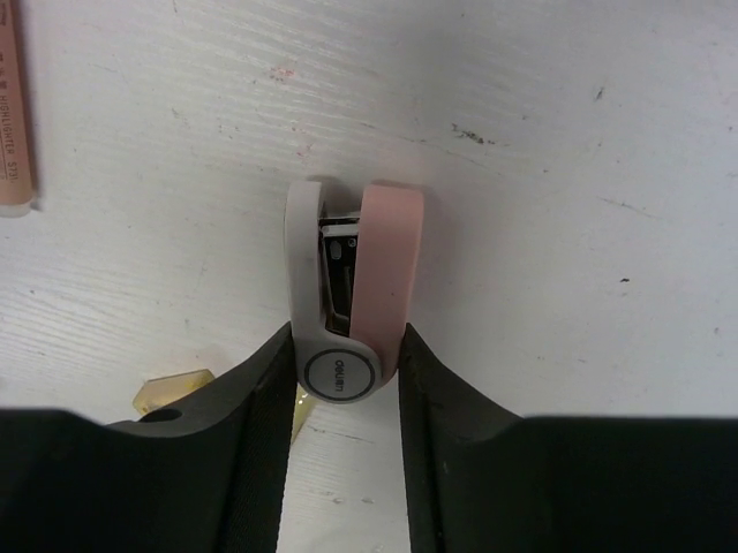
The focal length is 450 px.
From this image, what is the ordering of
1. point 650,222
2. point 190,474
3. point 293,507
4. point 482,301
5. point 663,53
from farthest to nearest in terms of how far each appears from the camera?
point 293,507, point 482,301, point 650,222, point 663,53, point 190,474

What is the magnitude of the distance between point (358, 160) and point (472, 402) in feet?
0.24

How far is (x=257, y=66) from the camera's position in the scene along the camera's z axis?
0.373 ft

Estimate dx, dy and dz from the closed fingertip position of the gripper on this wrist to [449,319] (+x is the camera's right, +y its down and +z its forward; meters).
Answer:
(0.034, -0.004, 0.005)

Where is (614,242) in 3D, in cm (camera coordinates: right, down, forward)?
(7.2, -1.2, 13.1)

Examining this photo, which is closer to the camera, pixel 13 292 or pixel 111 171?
pixel 111 171

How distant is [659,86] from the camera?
107mm

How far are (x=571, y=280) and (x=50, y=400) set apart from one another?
23.0 cm

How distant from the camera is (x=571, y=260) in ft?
0.45

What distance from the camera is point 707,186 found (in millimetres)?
119

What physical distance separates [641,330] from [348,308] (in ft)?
0.32

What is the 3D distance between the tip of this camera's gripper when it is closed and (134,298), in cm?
8.2

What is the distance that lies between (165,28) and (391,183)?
0.07 metres

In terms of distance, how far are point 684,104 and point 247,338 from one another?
152 millimetres

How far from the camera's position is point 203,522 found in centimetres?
6.5

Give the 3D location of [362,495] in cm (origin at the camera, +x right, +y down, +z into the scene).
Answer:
(-0.3, 10.8, 22.7)

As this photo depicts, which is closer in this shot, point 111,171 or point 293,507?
point 111,171

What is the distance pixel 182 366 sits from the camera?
18.4cm

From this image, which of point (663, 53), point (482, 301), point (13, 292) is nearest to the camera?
point (663, 53)

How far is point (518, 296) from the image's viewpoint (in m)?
0.15

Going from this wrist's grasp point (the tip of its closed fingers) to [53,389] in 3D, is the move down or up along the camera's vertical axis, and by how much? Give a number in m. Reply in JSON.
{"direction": "down", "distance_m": 0.032}

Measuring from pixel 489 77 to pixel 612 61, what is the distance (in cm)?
2.8

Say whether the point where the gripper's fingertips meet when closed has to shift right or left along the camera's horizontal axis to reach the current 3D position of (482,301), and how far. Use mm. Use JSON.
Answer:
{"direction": "right", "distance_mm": 44}

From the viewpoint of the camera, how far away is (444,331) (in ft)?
0.52

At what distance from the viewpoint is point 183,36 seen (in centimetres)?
11.1

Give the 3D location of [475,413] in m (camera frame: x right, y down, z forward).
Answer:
(0.019, 0.023, 0.079)

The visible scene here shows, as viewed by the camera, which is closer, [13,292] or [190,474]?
[190,474]
